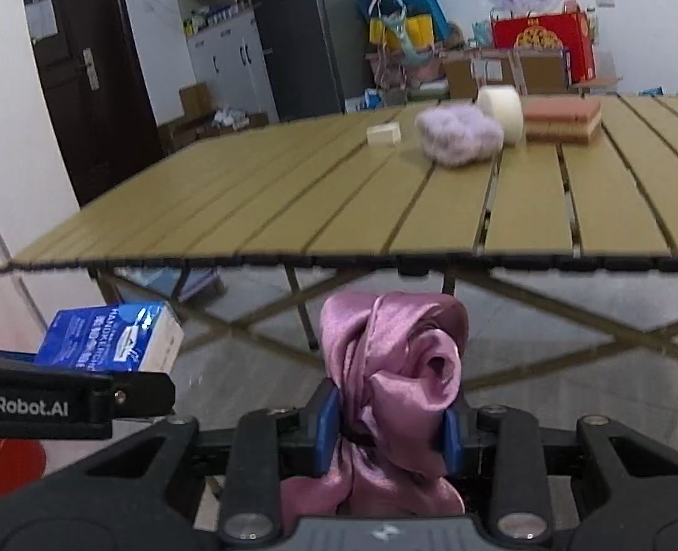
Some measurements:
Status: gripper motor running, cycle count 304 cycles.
### what is distance of the bunched pink satin cloth @ column 396, row 373 to the camera
(in centimeters)
12.7 cm

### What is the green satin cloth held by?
The satin cloth is pink; a black gripper holds it.

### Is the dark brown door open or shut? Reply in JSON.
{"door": "shut"}

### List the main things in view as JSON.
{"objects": ["slatted table", "pink satin cloth", "black gripper", "blue and white packet", "fluffy lilac item", "white roll", "sponge-like block", "small white block", "brown door", "cardboard boxes", "red box", "white cabinet"]}

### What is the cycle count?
The cycle count is 304 cycles.

